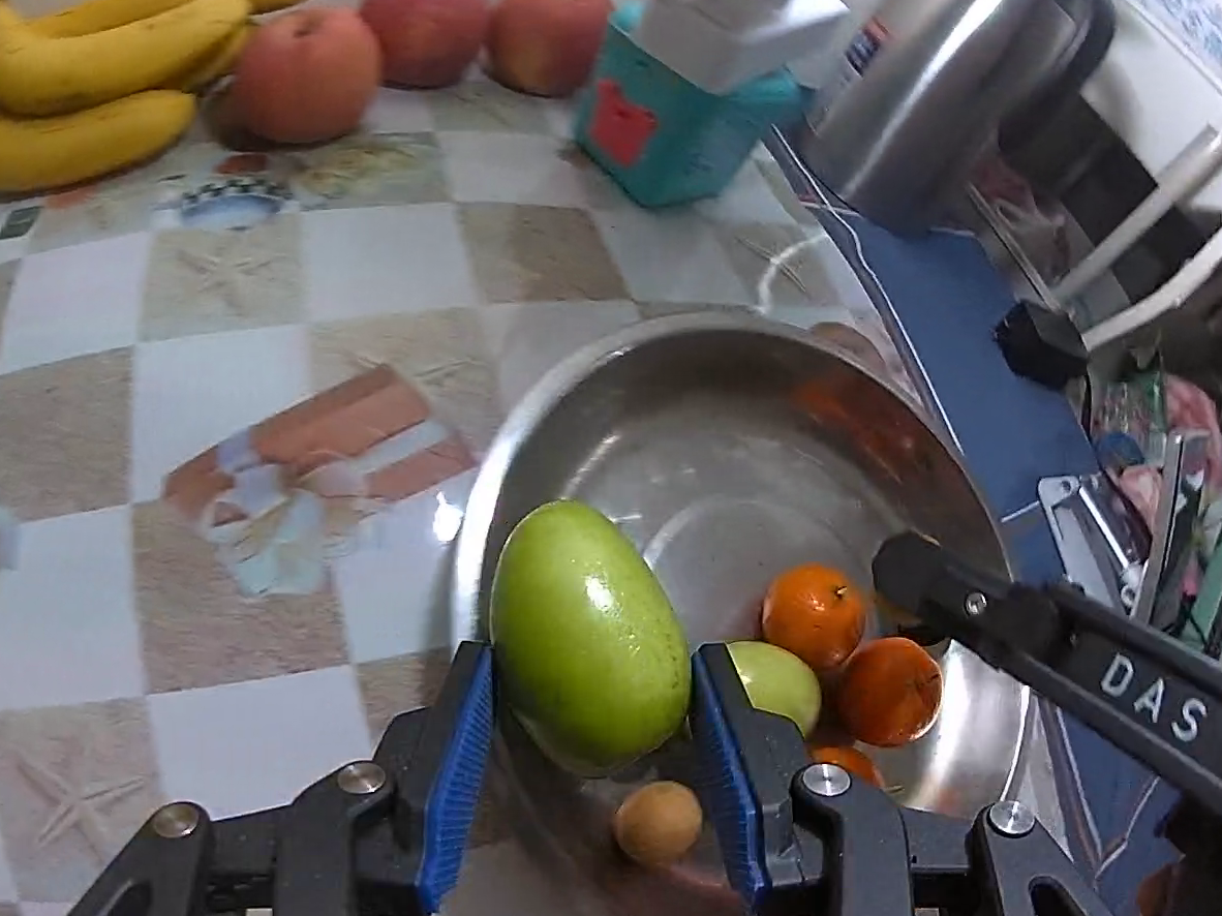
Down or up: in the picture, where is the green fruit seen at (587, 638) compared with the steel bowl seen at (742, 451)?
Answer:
down
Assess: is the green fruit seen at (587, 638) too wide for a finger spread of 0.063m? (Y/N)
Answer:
N
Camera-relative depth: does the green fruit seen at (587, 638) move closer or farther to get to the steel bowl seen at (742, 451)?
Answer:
farther
